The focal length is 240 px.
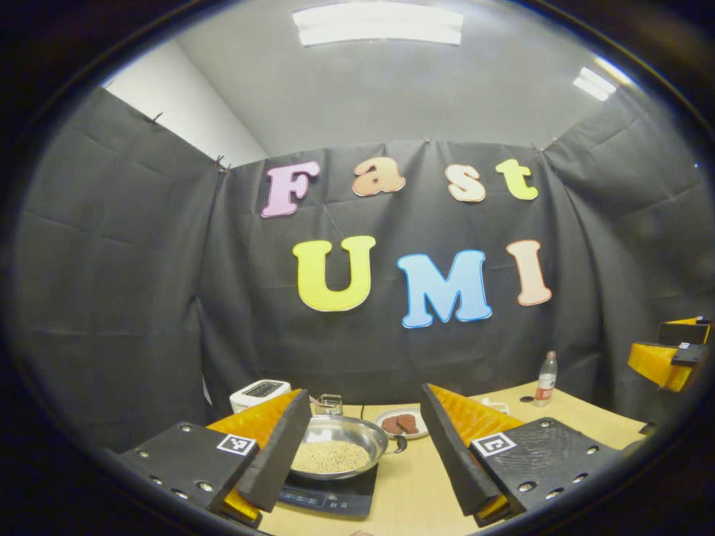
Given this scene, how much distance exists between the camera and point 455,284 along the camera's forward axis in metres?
0.909

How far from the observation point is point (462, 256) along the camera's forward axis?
92.9 centimetres

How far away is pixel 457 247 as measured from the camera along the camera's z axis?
3.096 ft

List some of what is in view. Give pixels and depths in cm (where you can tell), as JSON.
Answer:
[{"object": "black induction cooktop", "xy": [330, 497]}, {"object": "wire basket", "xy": [330, 405]}, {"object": "white toaster", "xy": [259, 390], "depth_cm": 61.9}, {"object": "steel pot", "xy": [337, 446], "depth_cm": 45.4}]

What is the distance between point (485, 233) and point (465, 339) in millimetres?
531

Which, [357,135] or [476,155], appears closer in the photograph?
[476,155]

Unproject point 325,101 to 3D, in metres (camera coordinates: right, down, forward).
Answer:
(-0.348, -1.897, 1.822)

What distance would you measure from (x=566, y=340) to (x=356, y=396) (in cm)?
96.7

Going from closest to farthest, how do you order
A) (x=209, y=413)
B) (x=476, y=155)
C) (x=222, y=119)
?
1. (x=209, y=413)
2. (x=476, y=155)
3. (x=222, y=119)

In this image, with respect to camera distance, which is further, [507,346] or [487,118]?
[487,118]

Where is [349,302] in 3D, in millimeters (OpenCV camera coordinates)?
(-32, 156, 935)

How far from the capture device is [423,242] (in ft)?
3.177

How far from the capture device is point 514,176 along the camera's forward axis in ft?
3.199

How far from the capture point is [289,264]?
1017mm

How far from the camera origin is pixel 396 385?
843mm

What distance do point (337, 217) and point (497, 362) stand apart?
1.019 meters

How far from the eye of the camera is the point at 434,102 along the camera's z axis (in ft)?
5.733

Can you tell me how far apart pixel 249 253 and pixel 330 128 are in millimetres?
2049
